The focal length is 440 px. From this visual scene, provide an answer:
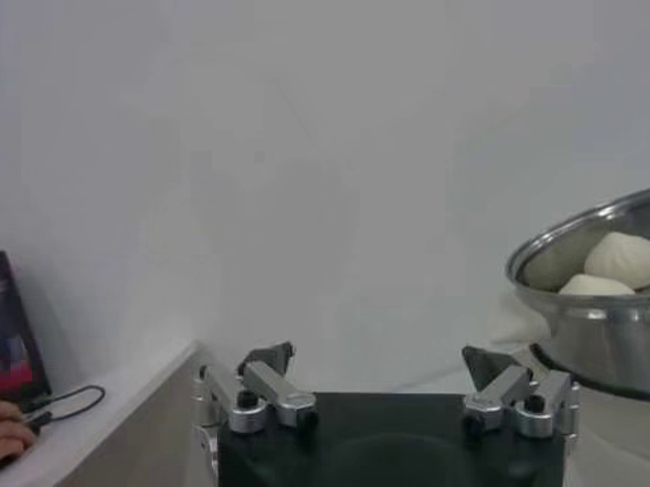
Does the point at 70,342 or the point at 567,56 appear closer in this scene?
the point at 567,56

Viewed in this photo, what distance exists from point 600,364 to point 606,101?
0.51 metres

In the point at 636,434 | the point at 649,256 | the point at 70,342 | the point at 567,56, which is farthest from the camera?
the point at 70,342

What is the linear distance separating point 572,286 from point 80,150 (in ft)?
2.48

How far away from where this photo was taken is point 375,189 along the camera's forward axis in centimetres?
69.1

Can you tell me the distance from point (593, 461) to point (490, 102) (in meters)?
0.51

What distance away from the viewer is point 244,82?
70.3 cm

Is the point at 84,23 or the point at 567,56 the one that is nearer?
the point at 567,56

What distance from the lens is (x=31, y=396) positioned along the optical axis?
75.1 cm

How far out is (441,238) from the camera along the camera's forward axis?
2.243ft

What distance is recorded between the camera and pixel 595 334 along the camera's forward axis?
0.28 meters

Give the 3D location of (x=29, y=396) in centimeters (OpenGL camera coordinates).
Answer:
(-48.5, -25.2, -75.1)

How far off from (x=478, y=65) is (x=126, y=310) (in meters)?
0.70

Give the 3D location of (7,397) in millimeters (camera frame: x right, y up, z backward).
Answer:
(-524, -255, -758)

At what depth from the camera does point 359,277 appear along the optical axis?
0.71 m

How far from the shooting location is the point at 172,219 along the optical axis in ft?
2.45

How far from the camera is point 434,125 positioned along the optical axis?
2.183 feet

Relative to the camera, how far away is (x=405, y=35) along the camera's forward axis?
2.154 feet

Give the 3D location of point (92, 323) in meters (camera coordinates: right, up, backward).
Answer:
(-0.403, -0.139, -0.788)

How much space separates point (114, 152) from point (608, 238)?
2.390 ft

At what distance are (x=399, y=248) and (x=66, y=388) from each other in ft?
2.10

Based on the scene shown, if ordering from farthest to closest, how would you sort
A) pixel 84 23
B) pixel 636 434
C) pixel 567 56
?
1. pixel 84 23
2. pixel 567 56
3. pixel 636 434
